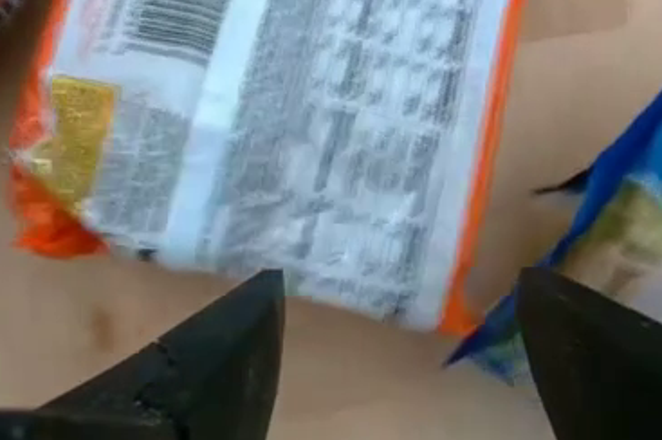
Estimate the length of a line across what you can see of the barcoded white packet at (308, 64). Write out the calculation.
True span: about 9.6 cm
Edges: (54, 14), (502, 102)
Apparent span = sqrt((502 - 54)^2 + (102 - 14)^2) = 457 px
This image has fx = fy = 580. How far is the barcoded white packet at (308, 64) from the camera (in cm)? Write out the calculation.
Depth = focal length * true span / apparent span = 580 * 9.6 / 457 = 12.2 cm
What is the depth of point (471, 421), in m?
0.152
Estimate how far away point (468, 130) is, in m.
0.126
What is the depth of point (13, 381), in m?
0.141
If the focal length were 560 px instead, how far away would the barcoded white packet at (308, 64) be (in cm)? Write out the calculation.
Depth = focal length * true span / apparent span = 560 * 9.6 / 457 = 11.8 cm
